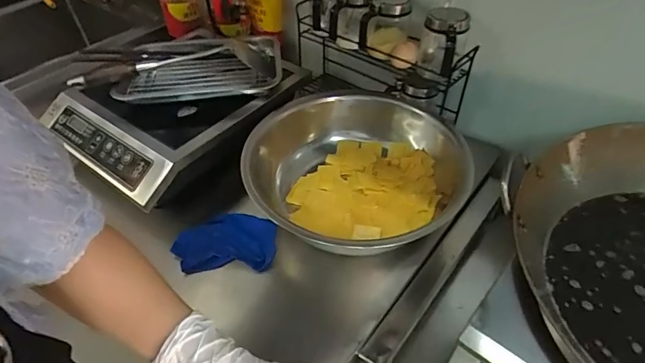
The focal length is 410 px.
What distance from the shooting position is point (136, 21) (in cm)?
130.1

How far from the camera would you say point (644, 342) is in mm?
443

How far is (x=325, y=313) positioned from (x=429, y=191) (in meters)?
0.267

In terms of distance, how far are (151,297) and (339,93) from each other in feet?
1.829

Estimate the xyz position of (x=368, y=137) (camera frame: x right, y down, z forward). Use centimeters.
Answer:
(9.0, -8.5, 79.9)

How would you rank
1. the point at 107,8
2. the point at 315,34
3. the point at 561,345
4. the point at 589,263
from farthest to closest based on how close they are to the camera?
the point at 107,8, the point at 315,34, the point at 589,263, the point at 561,345

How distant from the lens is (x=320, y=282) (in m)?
0.662

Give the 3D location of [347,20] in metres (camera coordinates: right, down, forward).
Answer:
(0.050, -0.324, 0.833)

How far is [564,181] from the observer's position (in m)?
0.570

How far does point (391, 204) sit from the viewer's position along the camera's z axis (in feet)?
2.288

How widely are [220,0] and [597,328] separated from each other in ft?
3.068

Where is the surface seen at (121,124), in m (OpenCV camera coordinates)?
(-0.354, -0.100, 0.728)

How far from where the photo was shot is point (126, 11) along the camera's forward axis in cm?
130.8

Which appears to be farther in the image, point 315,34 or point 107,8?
point 107,8

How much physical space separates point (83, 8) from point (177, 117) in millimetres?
972

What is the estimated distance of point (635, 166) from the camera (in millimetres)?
583

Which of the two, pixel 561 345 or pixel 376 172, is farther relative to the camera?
pixel 376 172

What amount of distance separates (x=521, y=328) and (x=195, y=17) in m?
1.068

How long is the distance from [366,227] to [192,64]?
0.497 m

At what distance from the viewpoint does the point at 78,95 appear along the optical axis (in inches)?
31.10

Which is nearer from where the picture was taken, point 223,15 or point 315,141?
point 315,141

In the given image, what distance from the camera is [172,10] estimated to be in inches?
43.24

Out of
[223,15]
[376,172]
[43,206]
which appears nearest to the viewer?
[43,206]
